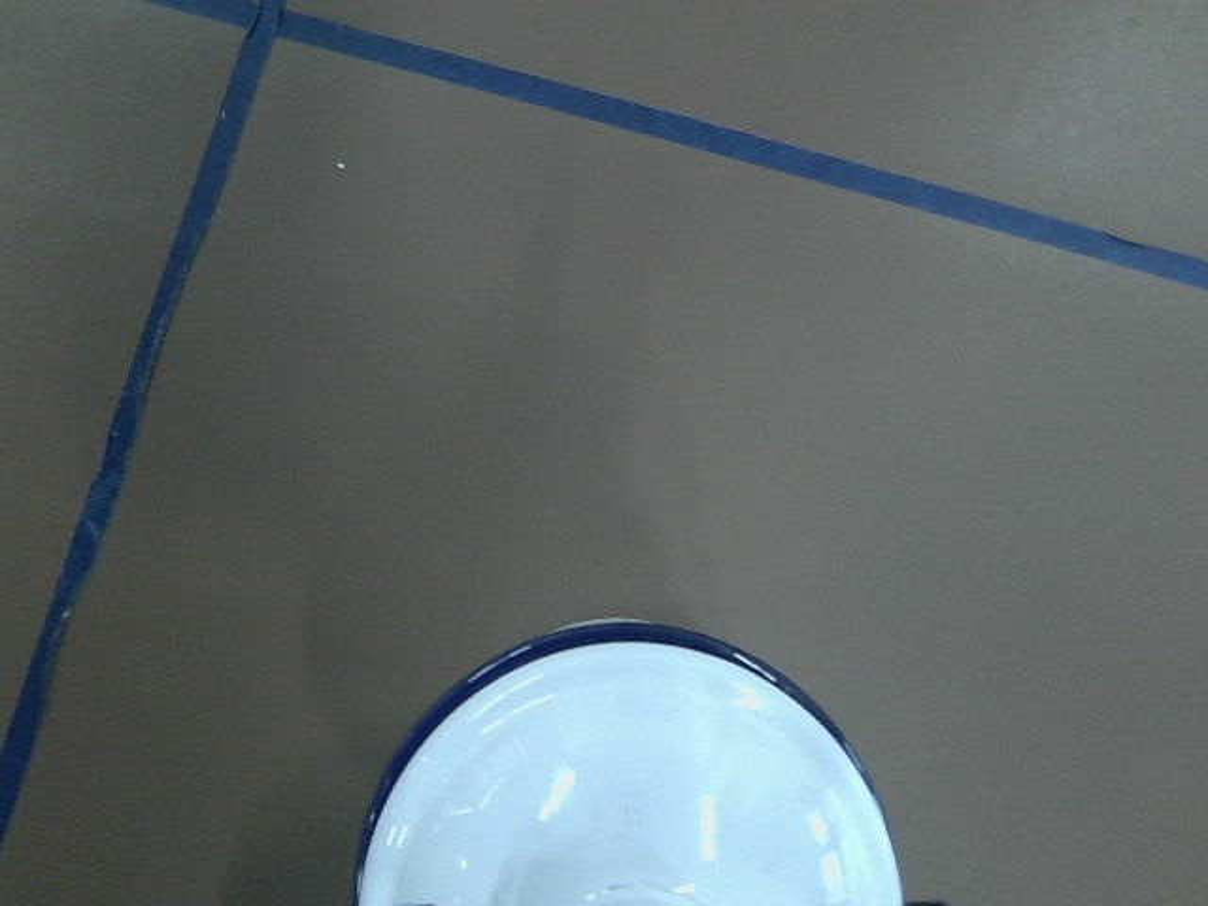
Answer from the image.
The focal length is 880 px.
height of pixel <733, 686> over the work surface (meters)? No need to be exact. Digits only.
0.11
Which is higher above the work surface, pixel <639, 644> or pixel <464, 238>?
pixel <639, 644>
